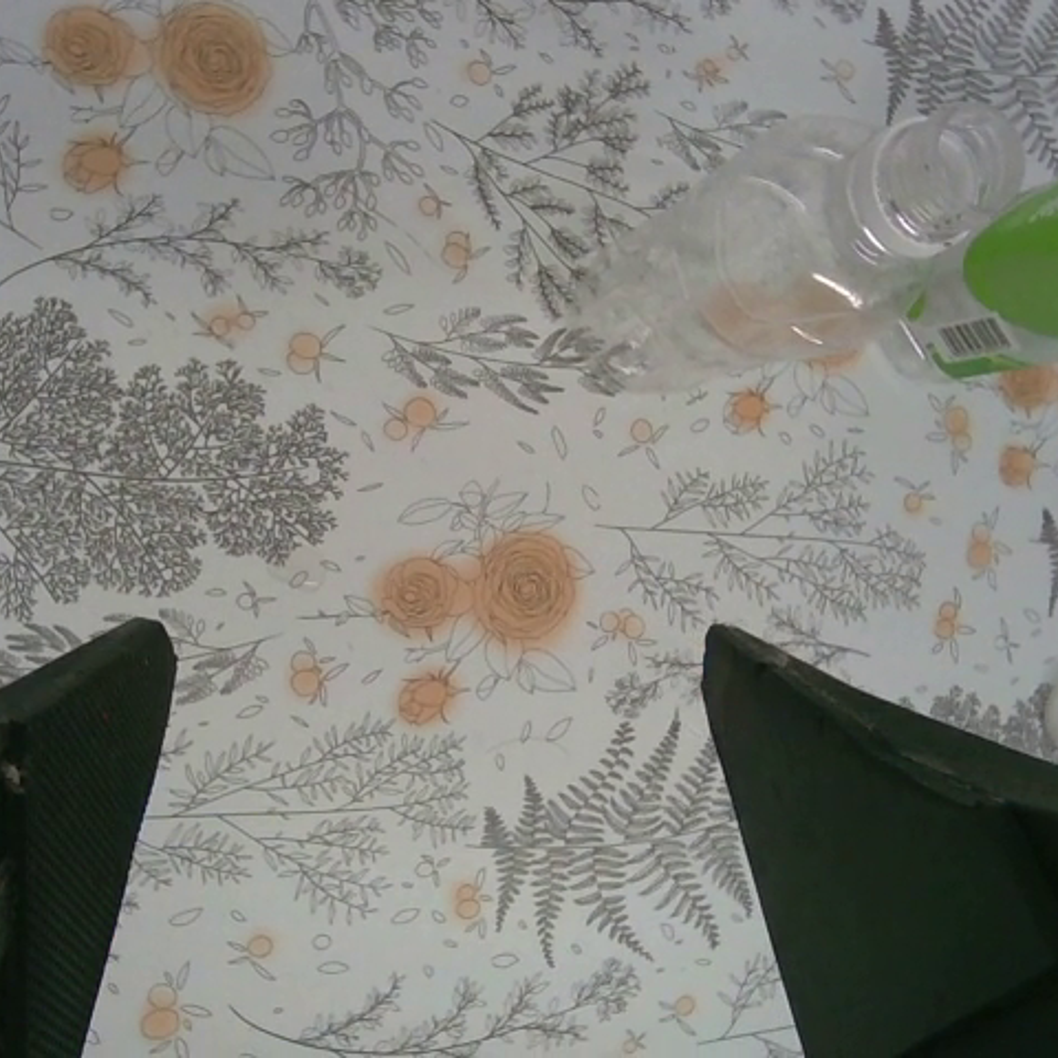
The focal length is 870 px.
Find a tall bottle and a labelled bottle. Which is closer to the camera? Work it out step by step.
Tall bottle: at (790, 258), depth ≈ 21.9 cm
Labelled bottle: at (1039, 287), depth ≈ 28.6 cm
Compare the depths: 21.9 < 28.6
Answer: tall bottle
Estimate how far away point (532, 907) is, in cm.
33.8
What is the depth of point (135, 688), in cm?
13.3
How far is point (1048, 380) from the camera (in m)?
0.39
